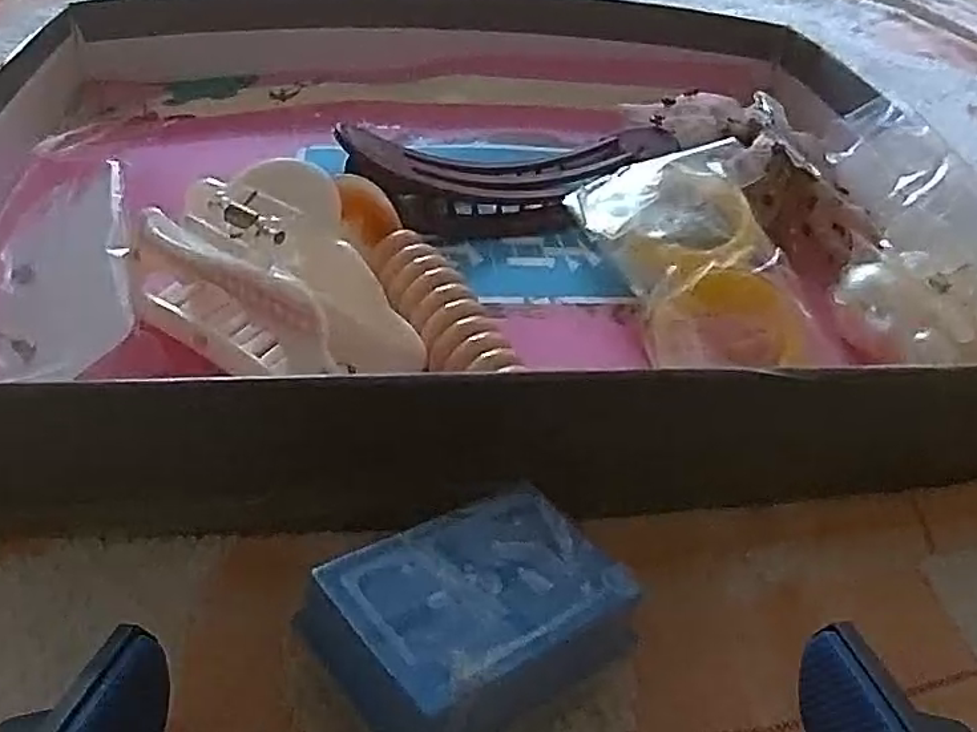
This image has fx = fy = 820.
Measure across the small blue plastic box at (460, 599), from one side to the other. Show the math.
Actual size ≈ 3.3 cm
Edge pixels: (411, 528), (540, 716)
Apparent size = √((540 − 411)² + (716 − 528)²) = 228 px
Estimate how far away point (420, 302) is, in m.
0.174
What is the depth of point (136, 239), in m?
0.171
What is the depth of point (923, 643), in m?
0.137
